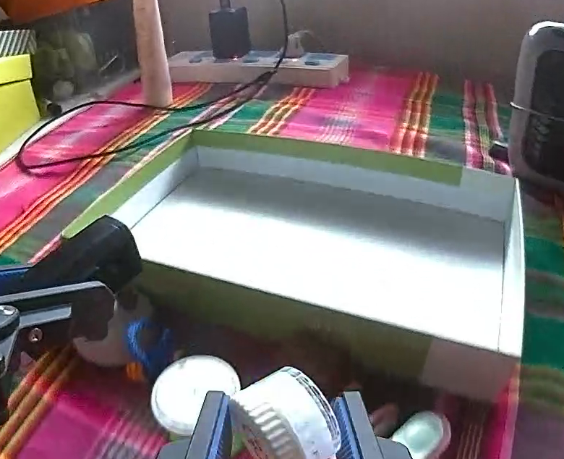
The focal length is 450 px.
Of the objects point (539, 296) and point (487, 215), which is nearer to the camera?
point (539, 296)

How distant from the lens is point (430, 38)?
1.891ft

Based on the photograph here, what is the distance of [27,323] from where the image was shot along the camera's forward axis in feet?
0.38

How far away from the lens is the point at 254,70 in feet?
1.73

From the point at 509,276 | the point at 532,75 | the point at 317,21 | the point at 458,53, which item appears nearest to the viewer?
the point at 509,276

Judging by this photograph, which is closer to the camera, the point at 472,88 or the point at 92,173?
the point at 92,173

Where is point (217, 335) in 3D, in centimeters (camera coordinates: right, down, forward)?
(-3.2, 5.2, 21.4)

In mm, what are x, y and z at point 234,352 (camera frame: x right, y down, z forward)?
(-23, 58, 204)

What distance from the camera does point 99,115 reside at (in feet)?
1.64

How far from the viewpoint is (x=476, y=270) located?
239mm

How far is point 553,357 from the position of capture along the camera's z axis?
0.19 m

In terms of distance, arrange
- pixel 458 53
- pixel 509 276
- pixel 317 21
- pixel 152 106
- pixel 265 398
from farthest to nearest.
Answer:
pixel 317 21 → pixel 458 53 → pixel 152 106 → pixel 509 276 → pixel 265 398

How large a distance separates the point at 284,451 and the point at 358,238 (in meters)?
0.19

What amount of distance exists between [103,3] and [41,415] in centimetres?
60.3

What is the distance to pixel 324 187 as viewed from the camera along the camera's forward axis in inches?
12.42

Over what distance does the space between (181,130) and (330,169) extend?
0.612ft

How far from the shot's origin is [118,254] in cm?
16.3

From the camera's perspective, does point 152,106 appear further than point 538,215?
Yes

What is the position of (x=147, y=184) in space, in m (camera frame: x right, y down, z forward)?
(-0.093, -0.033, 0.299)

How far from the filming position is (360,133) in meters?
0.39

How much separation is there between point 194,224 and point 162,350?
11.7cm

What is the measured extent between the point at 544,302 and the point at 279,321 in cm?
15.1

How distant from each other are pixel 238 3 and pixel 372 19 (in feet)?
0.69
